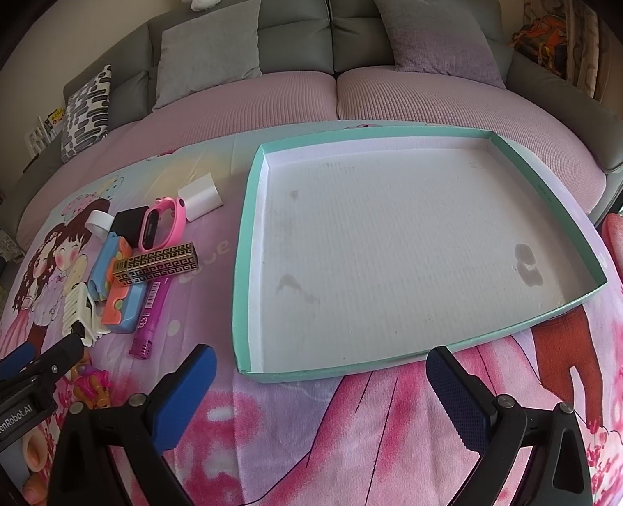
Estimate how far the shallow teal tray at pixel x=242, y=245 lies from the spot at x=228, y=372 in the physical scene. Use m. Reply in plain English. Straight-line distance, the spot at x=228, y=372 to the shallow teal tray at pixel x=242, y=245: 0.087 m.
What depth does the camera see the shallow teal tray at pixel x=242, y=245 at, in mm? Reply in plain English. The shallow teal tray at pixel x=242, y=245 lies at roughly 172 mm from the camera.
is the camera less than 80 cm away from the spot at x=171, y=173 Yes
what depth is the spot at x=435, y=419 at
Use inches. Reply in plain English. The z-distance from the camera to the spot at x=435, y=419 is 4.3 in.
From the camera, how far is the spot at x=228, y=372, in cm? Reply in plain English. The spot at x=228, y=372 is at a depth of 14.5 cm.
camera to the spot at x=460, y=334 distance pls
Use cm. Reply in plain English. Measured from the camera, the spot at x=460, y=334 is 13.5 cm away.
